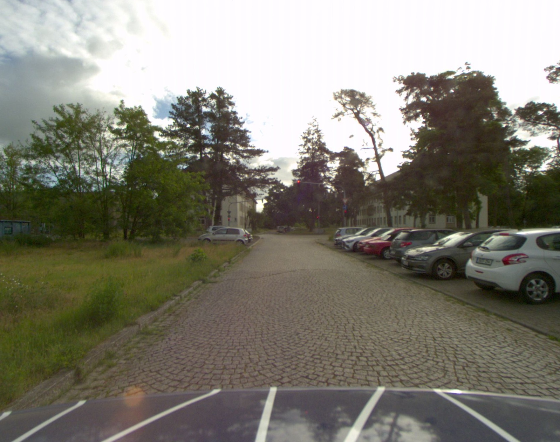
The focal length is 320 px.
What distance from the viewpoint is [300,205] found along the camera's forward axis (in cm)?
6539

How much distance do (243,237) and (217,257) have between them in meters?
9.23

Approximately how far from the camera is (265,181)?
4358 cm

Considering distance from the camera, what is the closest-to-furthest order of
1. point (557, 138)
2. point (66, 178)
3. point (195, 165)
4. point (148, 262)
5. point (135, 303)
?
point (135, 303)
point (148, 262)
point (66, 178)
point (195, 165)
point (557, 138)

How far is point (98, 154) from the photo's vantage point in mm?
21228

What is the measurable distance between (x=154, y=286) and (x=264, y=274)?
4.50m

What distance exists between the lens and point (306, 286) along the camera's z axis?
8876mm

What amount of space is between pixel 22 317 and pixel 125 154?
847 inches

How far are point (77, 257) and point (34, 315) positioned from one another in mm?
12204

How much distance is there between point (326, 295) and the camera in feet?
25.4

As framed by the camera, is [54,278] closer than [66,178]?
Yes

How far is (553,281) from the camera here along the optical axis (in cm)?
626

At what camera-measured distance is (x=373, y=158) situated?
133 feet

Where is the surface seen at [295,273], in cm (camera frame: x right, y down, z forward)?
(55, 189, 1147)

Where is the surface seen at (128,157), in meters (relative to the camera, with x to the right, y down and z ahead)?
(-10.75, -4.49, 22.51)

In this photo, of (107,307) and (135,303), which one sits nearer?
(107,307)

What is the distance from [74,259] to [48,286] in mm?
6860

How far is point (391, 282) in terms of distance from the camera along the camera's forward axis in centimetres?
1018

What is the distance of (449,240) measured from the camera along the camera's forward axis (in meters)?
10.5

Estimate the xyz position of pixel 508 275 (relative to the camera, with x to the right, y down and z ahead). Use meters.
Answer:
(4.61, 1.10, 6.50)

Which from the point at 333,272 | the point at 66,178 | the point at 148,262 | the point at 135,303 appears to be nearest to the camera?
the point at 135,303

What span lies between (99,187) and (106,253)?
762 cm

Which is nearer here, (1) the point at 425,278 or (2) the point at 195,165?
(1) the point at 425,278
